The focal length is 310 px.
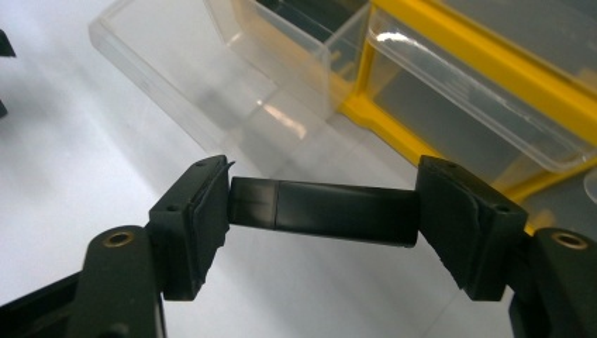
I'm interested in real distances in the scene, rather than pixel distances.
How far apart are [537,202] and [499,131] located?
0.215 feet

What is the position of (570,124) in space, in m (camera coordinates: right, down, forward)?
(0.109, -0.018, 0.122)

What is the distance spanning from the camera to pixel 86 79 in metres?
0.284

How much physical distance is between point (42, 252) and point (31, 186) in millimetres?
59

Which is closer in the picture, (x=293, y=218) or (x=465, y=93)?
(x=293, y=218)

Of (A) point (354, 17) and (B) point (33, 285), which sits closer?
(A) point (354, 17)

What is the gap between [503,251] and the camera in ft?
0.221

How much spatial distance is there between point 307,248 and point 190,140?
131mm

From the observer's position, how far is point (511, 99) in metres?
0.134

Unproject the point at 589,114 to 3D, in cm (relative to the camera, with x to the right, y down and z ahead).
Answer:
(11.0, -2.0, 11.5)

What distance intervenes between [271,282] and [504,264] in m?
0.168

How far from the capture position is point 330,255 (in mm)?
216

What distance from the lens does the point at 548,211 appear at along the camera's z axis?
0.173m

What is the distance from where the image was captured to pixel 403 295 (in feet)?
0.670

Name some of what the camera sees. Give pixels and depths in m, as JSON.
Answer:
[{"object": "small black bar", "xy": [324, 211], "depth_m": 0.093}, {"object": "drawer", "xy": [211, 85], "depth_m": 0.275}]

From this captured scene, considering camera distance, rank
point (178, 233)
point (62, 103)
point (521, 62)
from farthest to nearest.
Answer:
point (62, 103) → point (521, 62) → point (178, 233)

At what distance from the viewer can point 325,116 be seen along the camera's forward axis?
224 millimetres

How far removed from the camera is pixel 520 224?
0.215 ft
